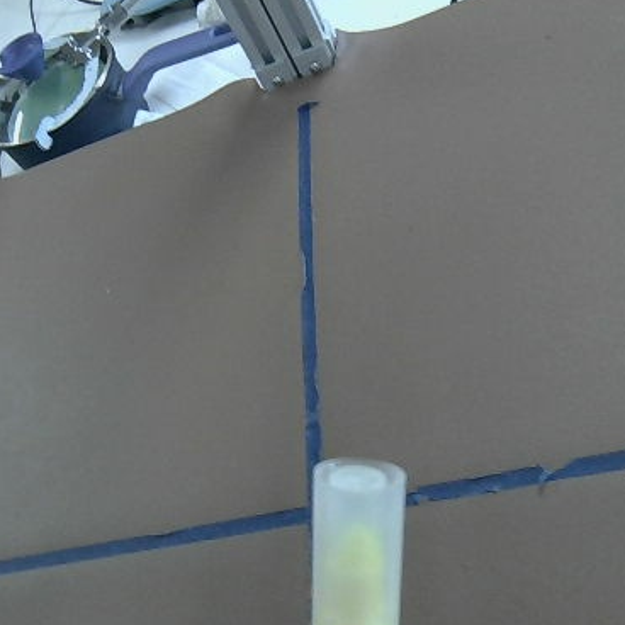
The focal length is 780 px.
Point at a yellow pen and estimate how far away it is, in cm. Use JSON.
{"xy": [357, 491], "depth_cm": 12.8}
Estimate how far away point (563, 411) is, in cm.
40.8
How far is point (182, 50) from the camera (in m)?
0.766
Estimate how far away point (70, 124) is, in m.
0.799
